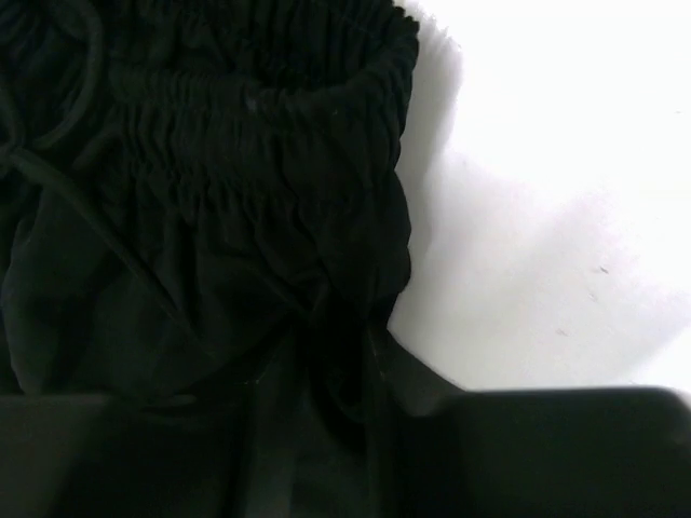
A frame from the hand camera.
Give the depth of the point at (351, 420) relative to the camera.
Somewhere near 14.5 cm.
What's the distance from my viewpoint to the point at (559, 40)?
It's about 9.6 cm away.
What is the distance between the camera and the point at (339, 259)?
Roughly 12.6 cm.
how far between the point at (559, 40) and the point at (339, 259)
approx 7.7 cm
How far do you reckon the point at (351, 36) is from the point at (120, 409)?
~10.8 cm
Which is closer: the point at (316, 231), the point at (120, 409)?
The point at (120, 409) is closer to the camera.
